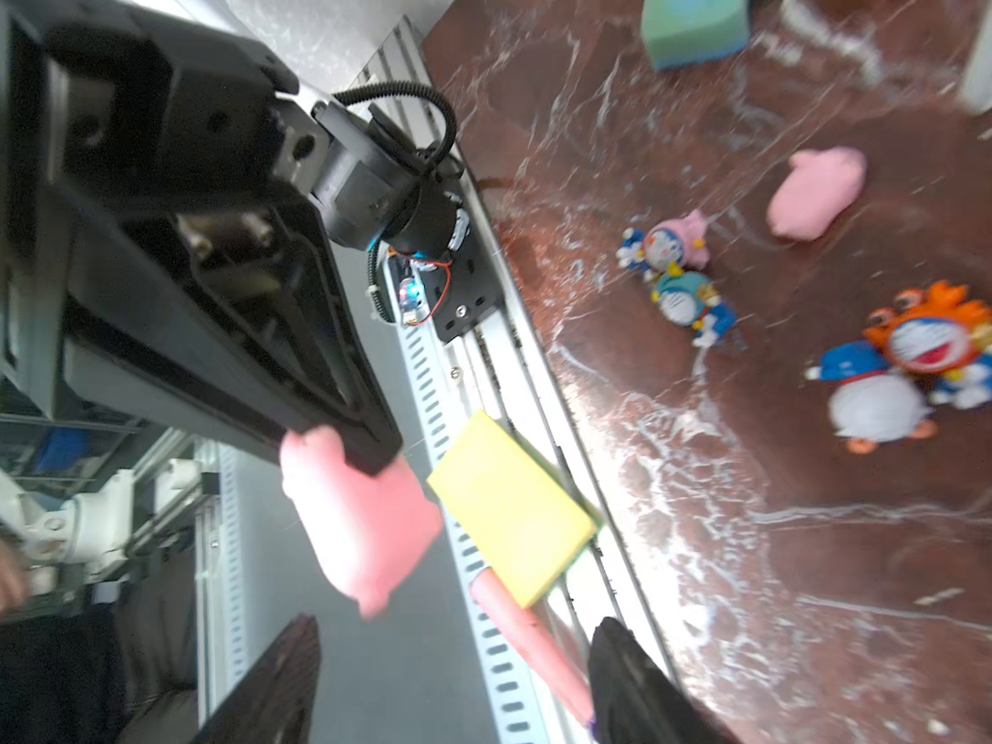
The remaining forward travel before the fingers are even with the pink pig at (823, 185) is 181 mm.
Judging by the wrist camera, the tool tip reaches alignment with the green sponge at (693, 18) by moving up.
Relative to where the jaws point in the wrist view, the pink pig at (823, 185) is 70 mm up.
